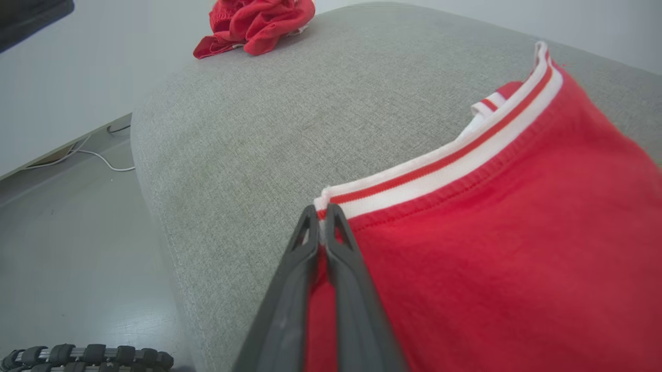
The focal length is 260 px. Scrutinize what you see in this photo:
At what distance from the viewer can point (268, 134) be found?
204 millimetres

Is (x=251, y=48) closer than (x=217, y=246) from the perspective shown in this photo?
No

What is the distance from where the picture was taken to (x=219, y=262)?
0.486ft

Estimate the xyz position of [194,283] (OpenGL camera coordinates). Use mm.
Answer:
(-80, -58, -146)

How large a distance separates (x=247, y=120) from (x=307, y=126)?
0.200ft

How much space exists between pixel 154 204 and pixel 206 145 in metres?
0.064

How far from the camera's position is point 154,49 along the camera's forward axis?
743 millimetres

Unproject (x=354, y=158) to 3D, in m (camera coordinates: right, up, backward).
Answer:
(0.016, 0.017, -0.168)

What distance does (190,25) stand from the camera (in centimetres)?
76.6

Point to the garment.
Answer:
(491, 233)

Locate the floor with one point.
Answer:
(78, 247)

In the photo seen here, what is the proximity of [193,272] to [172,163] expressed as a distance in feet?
0.382

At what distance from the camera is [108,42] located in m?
0.666

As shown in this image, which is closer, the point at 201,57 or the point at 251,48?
the point at 251,48

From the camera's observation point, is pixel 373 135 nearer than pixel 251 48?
Yes

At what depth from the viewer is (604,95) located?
181mm

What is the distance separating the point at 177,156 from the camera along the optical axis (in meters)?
0.226

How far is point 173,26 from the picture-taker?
2.433 ft

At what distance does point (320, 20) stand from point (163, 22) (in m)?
0.638
